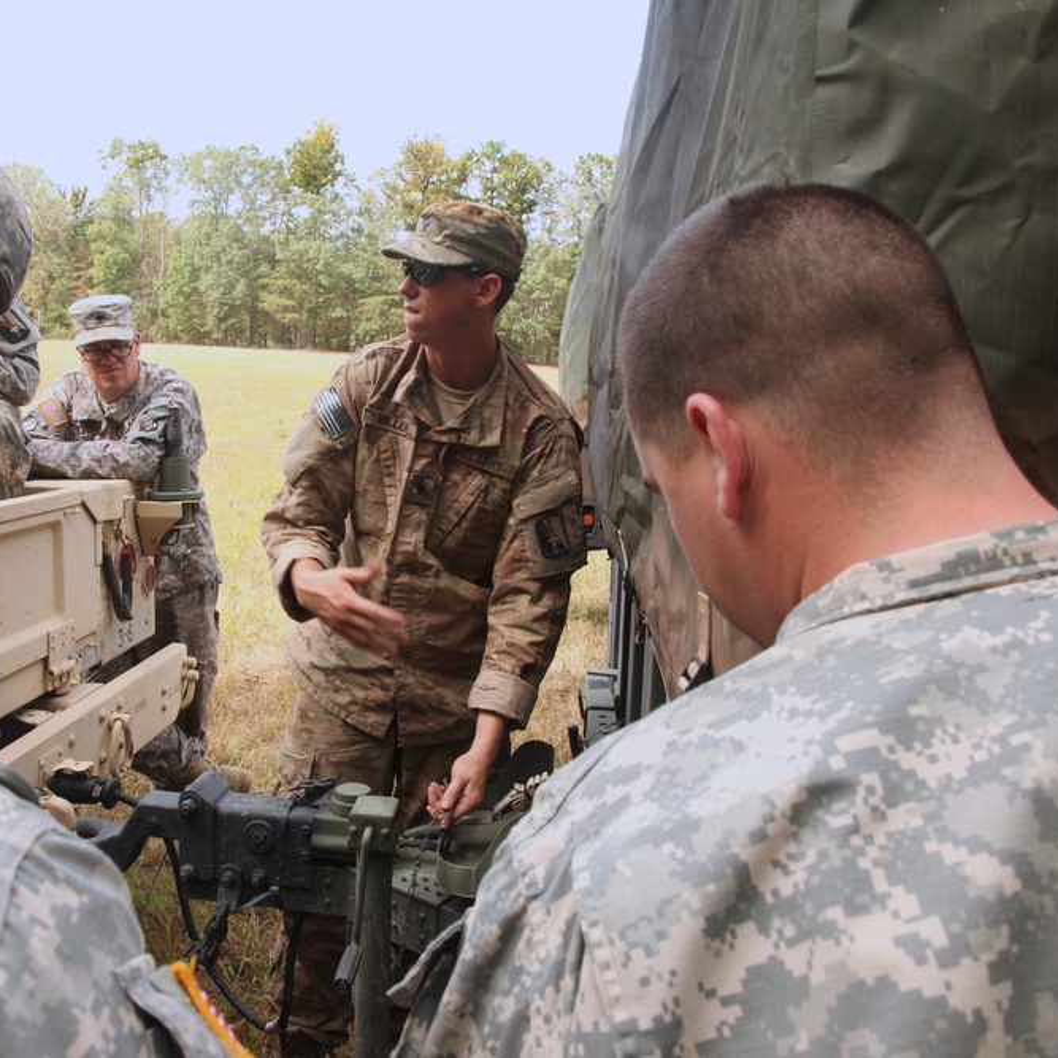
Measured across, the soldier wearing patrol cap located at (x=130, y=446) comes to 0.41 meters.
Of the soldier wearing patrol cap located at (x=130, y=446) and the tan patrol cap located at (x=465, y=238), the camera is closer to the tan patrol cap.
